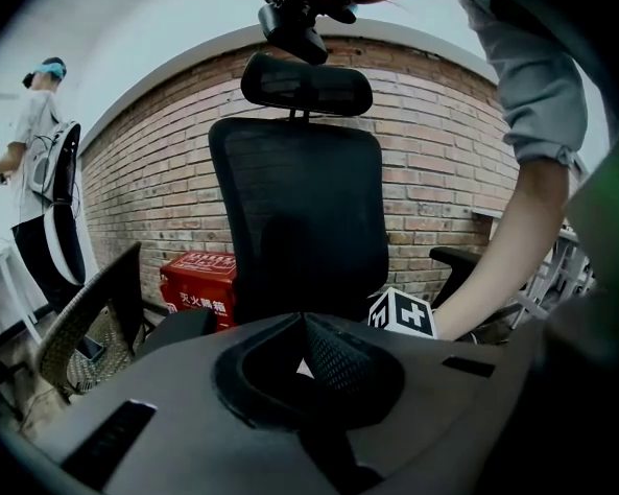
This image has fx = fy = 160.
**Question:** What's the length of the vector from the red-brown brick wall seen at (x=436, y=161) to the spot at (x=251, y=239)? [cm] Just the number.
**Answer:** 76.5

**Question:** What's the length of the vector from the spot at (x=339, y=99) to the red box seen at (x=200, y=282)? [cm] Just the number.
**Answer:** 75.2

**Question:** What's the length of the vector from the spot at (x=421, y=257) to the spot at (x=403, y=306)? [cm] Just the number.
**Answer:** 61.4

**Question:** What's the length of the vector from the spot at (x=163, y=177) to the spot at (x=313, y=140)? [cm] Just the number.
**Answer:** 77.0

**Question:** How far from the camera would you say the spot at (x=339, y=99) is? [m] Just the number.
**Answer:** 0.349

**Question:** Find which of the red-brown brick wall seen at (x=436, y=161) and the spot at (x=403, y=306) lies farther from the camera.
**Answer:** red-brown brick wall seen at (x=436, y=161)

